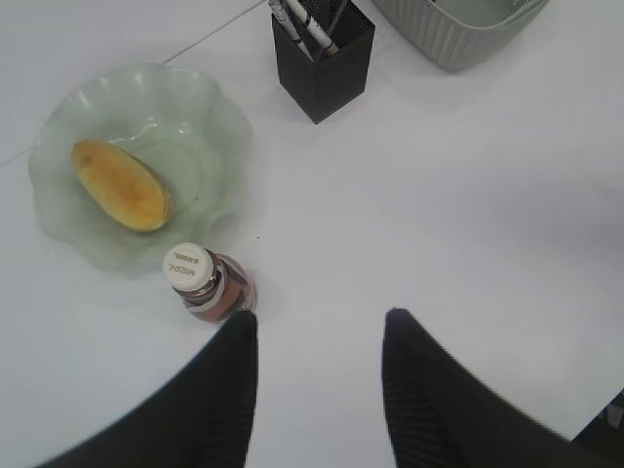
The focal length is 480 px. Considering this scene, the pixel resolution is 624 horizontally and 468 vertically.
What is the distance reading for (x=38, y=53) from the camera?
22.45 inches

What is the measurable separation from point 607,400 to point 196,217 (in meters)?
0.433

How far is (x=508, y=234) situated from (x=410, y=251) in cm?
10.2

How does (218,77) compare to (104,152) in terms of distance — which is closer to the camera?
(104,152)

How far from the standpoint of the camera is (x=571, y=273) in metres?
0.483

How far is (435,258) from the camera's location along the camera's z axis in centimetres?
48.9

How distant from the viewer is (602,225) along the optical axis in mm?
498

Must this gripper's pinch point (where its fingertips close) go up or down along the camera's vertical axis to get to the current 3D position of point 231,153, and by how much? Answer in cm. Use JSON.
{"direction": "up", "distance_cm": 9.8}

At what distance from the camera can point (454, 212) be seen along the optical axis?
0.505 m

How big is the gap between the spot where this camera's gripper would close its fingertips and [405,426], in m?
0.030

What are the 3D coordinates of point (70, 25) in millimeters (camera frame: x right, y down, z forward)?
(-291, -230, 581)

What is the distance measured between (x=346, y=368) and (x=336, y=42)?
1.077 ft

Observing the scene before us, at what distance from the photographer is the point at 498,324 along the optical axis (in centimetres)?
46.9

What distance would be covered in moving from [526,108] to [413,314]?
10.52 inches

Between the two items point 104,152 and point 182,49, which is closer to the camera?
point 104,152

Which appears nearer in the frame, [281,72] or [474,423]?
[474,423]

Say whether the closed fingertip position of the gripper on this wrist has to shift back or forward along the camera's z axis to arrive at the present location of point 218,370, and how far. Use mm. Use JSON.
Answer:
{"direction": "back", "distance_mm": 32}

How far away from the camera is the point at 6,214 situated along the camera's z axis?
51.1cm

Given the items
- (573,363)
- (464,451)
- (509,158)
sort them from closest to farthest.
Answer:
(464,451), (573,363), (509,158)

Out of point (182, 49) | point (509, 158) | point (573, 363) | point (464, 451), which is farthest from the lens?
point (182, 49)

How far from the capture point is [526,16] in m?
0.488

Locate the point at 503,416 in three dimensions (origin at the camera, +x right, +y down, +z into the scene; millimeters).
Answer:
(29, 30, 73)

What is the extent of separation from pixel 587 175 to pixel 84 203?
0.522m

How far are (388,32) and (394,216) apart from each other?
23.1 cm

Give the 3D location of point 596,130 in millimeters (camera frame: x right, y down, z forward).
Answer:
(311, -96, 531)

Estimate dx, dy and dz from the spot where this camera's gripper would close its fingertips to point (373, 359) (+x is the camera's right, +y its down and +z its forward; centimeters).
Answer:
(5.6, 10.4, 34.1)

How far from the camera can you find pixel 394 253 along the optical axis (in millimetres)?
492
